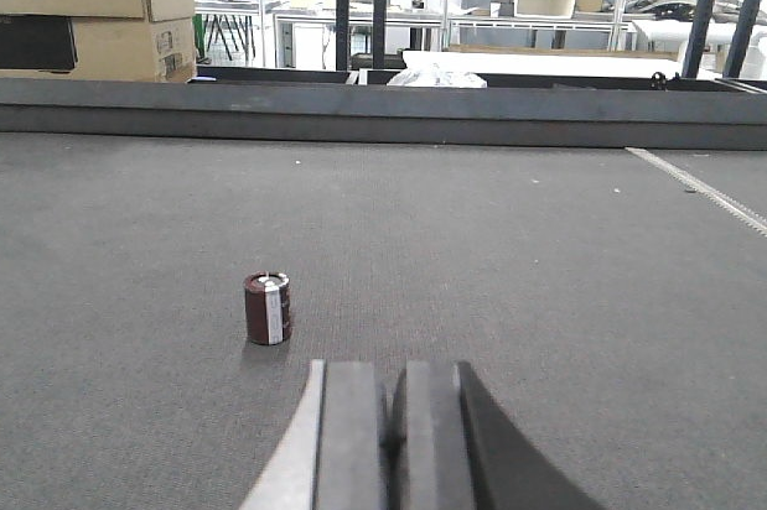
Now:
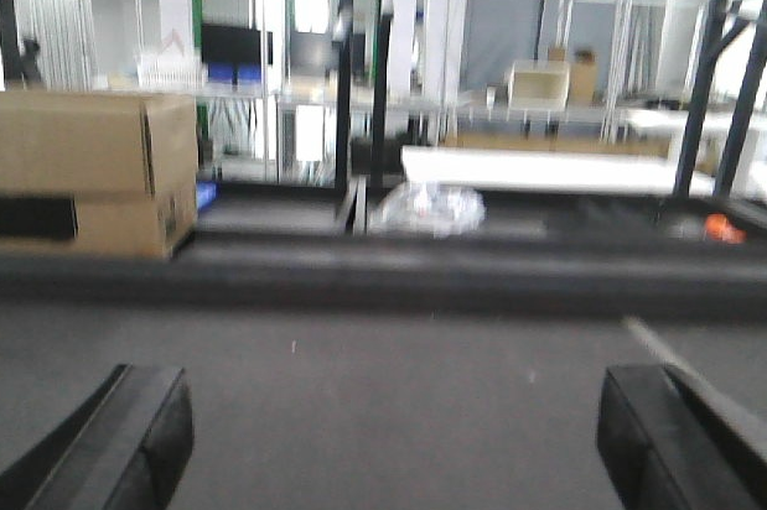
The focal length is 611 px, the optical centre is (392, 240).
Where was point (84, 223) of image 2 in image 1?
[84, 53]
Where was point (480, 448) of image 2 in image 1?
[483, 222]
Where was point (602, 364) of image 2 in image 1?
[605, 173]
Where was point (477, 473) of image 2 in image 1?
[480, 237]
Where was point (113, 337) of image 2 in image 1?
[119, 154]
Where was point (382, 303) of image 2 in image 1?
[386, 133]
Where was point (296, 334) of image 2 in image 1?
[301, 155]
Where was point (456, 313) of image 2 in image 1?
[460, 142]
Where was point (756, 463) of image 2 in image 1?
on the gripper
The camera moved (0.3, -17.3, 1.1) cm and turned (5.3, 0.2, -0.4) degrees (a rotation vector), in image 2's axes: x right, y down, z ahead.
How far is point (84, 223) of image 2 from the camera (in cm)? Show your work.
Same point in image 1: (84, 53)
Lens distortion: small
Without the rotation = (84, 53) rotated by (-5.3, -0.2, 0.4) degrees = (90, 111)
Parallax in y = 111 - 223 = -112 px
Pixels from centre = 111 - 240 = -129 px
Depth = (focal length × move down - pixels from centre × move ahead) / parallax = (611 × (-17.3) - (-129) × 1.1) / (-112) = (-10570.3 - (-141.9)) / (-112) = -10428.4 / (-112) = 93.1 cm
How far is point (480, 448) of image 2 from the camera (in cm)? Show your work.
Same point in image 1: (483, 222)
Lens distortion: small
Without the rotation = (483, 222) rotated by (-5.3, -0.2, 0.4) degrees = (481, 279)
Parallax in y = 279 - 448 = -169 px
Pixels from centre = 279 - 240 = 39 px
Depth = (focal length × move down - pixels from centre × move ahead) / parallax = (611 × (-17.3) - 39 × 1.1) / (-169) = (-10570.3 - 42.9) / (-169) = -10613.2 / (-169) = 62.8 cm
